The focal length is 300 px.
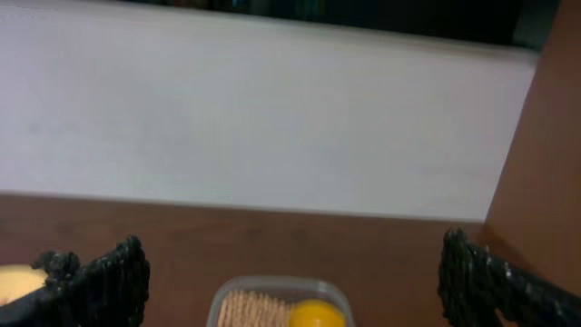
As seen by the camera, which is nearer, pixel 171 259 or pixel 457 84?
pixel 171 259

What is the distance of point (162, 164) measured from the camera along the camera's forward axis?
0.598 metres

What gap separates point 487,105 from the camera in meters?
0.614

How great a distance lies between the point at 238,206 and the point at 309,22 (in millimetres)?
404

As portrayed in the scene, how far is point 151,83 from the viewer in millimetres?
539

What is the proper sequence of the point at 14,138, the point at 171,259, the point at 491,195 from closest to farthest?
1. the point at 171,259
2. the point at 14,138
3. the point at 491,195

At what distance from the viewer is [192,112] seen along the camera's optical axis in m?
0.565

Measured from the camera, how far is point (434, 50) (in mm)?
565

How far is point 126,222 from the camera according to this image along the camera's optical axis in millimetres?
574

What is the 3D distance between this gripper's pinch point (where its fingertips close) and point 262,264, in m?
0.432

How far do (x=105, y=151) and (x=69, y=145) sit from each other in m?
0.067

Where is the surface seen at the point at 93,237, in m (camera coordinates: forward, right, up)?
(0.526, -0.351, -0.136)

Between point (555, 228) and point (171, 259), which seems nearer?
point (171, 259)

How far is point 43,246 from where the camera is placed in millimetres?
497

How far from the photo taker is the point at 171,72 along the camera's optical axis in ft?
1.757

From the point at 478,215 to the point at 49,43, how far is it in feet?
3.164

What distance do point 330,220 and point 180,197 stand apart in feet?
1.079

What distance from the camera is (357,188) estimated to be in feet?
2.157

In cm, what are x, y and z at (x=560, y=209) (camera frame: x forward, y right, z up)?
(54.7, 51.2, -8.9)

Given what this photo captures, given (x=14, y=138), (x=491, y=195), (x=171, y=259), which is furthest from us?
(x=491, y=195)

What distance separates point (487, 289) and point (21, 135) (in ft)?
2.422

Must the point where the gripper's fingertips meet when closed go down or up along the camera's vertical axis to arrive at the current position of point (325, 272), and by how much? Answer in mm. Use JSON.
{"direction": "down", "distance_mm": 152}

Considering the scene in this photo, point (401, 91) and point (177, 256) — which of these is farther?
point (401, 91)

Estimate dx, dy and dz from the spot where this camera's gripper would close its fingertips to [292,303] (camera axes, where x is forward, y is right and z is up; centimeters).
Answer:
(27.5, 0.7, -14.4)

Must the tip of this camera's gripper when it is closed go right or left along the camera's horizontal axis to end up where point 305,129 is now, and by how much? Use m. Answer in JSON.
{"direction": "right", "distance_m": 0.036}

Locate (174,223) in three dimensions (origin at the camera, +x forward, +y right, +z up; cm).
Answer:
(58.6, -22.5, -12.3)

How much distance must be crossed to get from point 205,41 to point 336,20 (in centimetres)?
24.9
